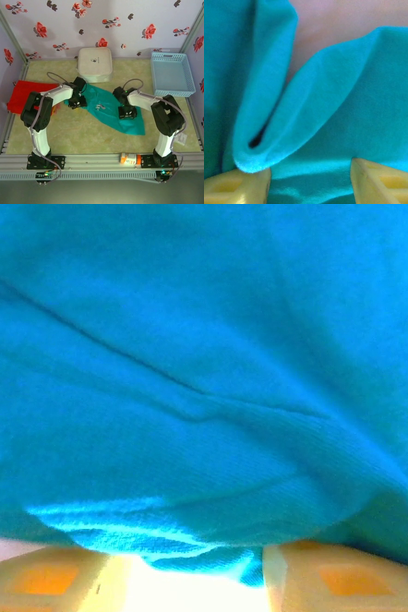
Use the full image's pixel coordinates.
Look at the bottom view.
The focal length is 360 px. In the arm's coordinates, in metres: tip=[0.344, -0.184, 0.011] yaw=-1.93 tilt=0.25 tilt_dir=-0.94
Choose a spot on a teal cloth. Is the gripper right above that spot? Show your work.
Teal cloth: at (193, 371)
Spot straight below the gripper: (196, 521)
Offset right in the picture ~ -0.002 m
Offset up in the picture ~ 0.043 m
Picture right, in the arm's axes = (cos(yaw), sin(yaw)) = (cos(-1.93), sin(-1.93)) = (-0.352, -0.936)
Picture up, in the arm's axes = (-sin(yaw), cos(yaw)) = (0.936, -0.352)
Move = offset right * picture right + offset up * picture up = -0.002 * (-0.352, -0.936) + 0.043 * (0.936, -0.352) = (0.041, -0.013) m
Goal = tip + move = (0.344, -0.184) + (0.041, -0.013) = (0.385, -0.197) m
Distance to move = sqrt(0.041**2 + (-0.013)**2) = 0.043 m
Lined up (within 0.02 m)? 0.043 >= 0.02, so no
